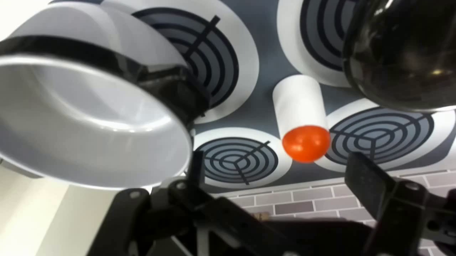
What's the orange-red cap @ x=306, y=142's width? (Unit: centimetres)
2.9 cm.
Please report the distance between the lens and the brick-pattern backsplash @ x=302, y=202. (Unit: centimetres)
29.7 cm.
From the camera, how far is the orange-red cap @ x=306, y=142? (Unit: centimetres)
15.9 cm.
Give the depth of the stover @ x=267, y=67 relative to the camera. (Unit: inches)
7.1 in.
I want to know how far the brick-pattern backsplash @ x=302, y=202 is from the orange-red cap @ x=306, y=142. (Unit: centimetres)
16.2 cm.
